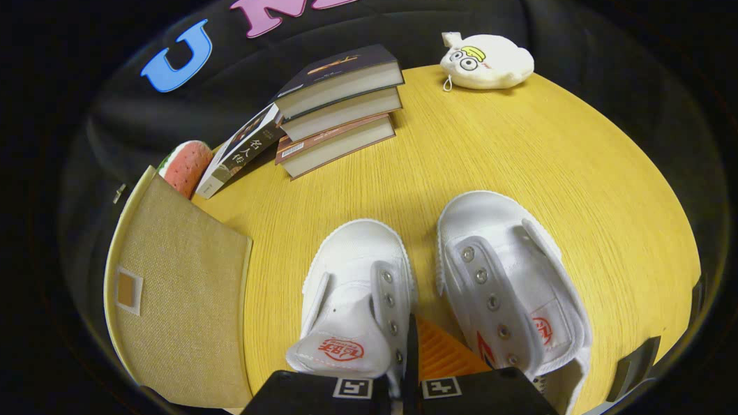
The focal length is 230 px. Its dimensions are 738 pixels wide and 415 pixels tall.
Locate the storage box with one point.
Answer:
(178,303)

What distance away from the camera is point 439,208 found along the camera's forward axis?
204 mm

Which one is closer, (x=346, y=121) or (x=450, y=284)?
(x=450, y=284)

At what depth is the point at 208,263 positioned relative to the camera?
0.196 metres

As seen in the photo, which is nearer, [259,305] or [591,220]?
[591,220]

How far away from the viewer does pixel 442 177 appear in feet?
0.741

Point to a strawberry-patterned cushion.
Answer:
(185, 166)

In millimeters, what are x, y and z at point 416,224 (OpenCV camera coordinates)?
(43, 17, 204)

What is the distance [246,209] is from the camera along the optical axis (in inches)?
12.80

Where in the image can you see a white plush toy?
[487,61]

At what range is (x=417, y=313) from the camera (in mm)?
154

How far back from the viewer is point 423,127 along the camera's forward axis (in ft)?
0.949

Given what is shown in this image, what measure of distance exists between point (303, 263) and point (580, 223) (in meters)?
0.276

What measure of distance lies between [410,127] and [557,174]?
20.3 centimetres

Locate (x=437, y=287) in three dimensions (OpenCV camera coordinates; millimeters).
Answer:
(51, 70, 158)

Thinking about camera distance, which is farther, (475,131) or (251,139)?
(251,139)

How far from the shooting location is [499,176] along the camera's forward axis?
202 mm

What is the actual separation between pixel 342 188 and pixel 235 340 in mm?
242

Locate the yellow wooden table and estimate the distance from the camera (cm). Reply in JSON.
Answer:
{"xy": [489, 148], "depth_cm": 22.8}

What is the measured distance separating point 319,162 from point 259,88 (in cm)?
52.6

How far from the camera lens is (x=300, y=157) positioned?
11.61 inches
